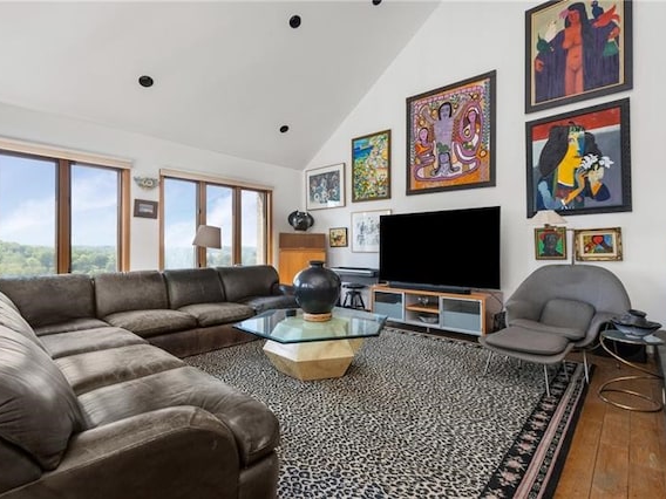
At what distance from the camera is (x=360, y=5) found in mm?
4147

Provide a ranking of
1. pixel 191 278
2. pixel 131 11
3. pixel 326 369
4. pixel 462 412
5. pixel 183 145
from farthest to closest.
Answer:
pixel 183 145 → pixel 191 278 → pixel 131 11 → pixel 326 369 → pixel 462 412

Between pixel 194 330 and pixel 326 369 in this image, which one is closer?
pixel 326 369

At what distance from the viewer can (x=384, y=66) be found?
17.1 feet

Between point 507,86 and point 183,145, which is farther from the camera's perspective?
point 183,145

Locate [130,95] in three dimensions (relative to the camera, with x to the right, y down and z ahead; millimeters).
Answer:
(-2292, -1749, 3990)

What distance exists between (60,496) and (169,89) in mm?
4297

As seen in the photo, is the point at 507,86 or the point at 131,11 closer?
the point at 131,11

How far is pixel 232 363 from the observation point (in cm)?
308

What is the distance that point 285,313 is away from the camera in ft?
10.9

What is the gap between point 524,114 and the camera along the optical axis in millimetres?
3998

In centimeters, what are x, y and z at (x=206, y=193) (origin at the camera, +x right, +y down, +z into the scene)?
(-191, -85, 533)

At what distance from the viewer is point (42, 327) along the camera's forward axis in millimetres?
2838

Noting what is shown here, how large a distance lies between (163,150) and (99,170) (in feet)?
2.65

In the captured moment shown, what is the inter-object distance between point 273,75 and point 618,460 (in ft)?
15.8

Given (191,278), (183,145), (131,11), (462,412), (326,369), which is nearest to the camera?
(462,412)

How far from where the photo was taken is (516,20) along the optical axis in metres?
4.06

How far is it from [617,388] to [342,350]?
2.08 meters

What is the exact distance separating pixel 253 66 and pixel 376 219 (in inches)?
105

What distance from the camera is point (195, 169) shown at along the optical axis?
5.08 metres

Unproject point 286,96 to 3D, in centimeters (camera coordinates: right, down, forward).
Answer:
(-64, -213, 486)

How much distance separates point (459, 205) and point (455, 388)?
2656 millimetres

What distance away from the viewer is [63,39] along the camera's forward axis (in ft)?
10.6
